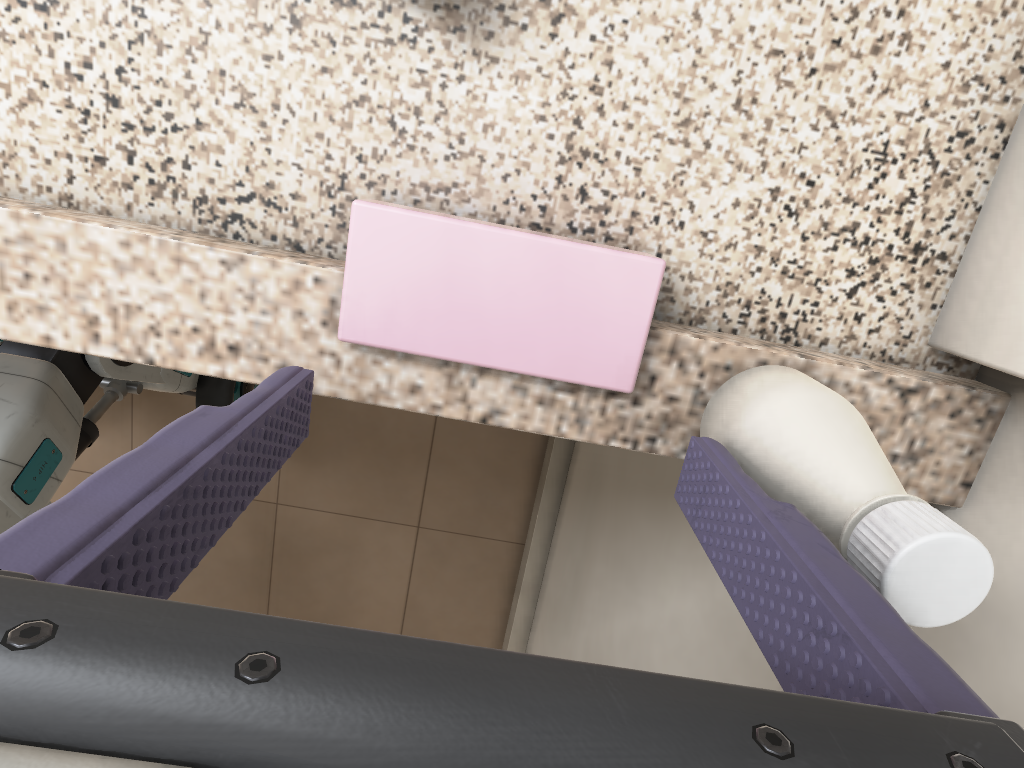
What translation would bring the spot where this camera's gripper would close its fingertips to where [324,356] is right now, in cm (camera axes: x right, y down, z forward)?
(-6.6, -2.8, 1.8)

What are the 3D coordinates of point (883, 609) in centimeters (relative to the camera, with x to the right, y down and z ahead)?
(7.5, 4.5, 12.1)

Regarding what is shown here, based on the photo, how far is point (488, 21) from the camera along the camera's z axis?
212 millimetres

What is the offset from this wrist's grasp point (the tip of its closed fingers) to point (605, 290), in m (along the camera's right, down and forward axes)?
(0.037, -0.050, 0.004)

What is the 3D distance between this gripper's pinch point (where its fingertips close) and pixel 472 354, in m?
0.03

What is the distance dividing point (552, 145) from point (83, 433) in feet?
2.56

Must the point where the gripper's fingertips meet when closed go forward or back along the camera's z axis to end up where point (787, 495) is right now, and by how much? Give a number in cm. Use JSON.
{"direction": "back", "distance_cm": 2.8}

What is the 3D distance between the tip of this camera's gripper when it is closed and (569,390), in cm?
3.8

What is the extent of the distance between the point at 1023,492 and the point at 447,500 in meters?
1.11

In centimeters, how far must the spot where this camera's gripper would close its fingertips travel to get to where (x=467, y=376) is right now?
3.2

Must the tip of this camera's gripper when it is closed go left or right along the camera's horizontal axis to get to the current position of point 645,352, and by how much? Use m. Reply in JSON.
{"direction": "right", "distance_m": 0.054}

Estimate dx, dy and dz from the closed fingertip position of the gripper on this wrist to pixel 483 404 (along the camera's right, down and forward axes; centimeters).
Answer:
(-0.7, -1.0, 2.4)

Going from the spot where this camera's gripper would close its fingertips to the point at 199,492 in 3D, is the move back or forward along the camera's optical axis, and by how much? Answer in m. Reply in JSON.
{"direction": "back", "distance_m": 0.082}

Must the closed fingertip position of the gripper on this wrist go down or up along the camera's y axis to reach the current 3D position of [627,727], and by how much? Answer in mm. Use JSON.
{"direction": "down", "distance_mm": 21}

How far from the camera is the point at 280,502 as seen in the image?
4.149 feet

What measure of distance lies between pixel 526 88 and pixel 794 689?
0.20 metres

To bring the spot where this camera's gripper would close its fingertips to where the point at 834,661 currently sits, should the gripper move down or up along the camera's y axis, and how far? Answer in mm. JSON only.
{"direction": "down", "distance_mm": 35}

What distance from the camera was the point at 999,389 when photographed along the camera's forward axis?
23.8 centimetres

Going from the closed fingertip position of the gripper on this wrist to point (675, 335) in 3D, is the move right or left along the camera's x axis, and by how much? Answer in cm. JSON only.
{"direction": "right", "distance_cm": 6.5}

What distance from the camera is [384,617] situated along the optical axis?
134.8 centimetres
